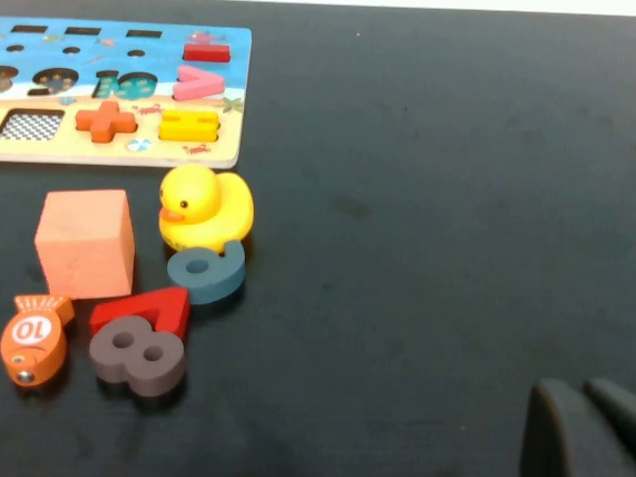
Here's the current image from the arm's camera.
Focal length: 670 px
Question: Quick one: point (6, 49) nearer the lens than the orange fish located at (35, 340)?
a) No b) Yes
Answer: a

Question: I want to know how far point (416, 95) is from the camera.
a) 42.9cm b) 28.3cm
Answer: a

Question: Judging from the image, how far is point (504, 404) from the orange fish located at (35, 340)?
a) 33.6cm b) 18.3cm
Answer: b

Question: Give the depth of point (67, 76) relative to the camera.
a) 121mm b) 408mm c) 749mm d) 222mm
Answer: b

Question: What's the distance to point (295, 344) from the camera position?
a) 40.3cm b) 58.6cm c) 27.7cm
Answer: c

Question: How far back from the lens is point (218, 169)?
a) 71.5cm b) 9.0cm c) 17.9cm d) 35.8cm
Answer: d

